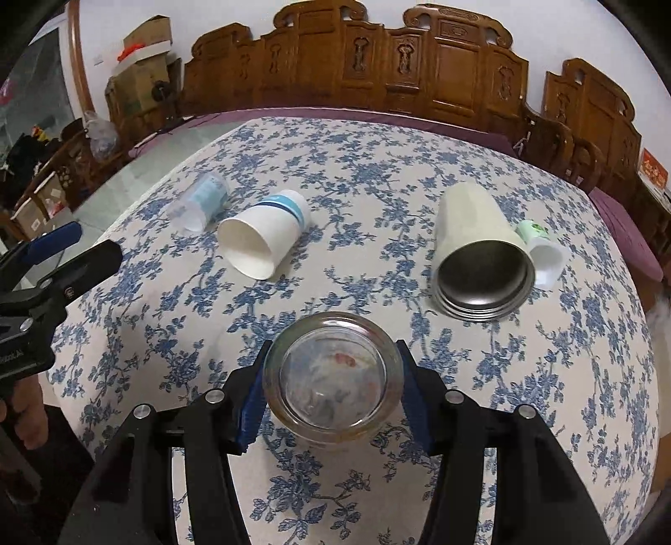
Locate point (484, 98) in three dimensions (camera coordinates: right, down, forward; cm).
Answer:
(67.9, -83.4, 79.7)

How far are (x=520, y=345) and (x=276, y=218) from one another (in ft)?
0.85

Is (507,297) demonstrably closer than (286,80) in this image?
Yes

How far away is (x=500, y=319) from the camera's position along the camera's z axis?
0.21 m

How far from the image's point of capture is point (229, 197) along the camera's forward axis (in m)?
0.35

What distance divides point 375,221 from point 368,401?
0.817 ft

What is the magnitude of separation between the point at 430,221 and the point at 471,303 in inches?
5.11

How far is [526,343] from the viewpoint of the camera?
19.3cm

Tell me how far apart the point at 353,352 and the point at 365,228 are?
221 mm

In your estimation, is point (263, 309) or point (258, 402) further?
point (263, 309)

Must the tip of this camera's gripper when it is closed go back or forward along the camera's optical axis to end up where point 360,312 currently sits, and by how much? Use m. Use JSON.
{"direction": "forward", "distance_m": 0.095}

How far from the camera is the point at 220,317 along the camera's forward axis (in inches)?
8.84

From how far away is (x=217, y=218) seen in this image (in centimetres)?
32.3

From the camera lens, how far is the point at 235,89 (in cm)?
117.4

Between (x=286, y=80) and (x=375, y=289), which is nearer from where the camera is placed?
(x=375, y=289)

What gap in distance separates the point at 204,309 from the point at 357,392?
199 millimetres

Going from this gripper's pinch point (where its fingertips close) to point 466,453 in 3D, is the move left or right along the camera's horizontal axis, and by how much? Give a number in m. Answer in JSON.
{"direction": "right", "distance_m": 0.033}

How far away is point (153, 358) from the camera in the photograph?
7.65 inches

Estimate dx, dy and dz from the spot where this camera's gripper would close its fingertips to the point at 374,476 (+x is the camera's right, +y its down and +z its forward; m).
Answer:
(0.027, 0.097, 0.010)

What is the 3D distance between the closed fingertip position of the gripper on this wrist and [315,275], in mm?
132

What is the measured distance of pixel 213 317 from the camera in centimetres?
22.5

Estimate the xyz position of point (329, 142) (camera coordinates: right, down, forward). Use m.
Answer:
(-0.010, -0.286, 0.471)

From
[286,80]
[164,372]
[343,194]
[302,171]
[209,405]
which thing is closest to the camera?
[209,405]

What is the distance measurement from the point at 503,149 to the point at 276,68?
4.007ft

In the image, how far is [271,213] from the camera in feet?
0.74

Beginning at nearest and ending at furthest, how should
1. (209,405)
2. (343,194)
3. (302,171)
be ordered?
1. (209,405)
2. (343,194)
3. (302,171)

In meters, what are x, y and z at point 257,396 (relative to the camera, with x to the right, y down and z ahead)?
(-0.027, 0.041, 0.083)
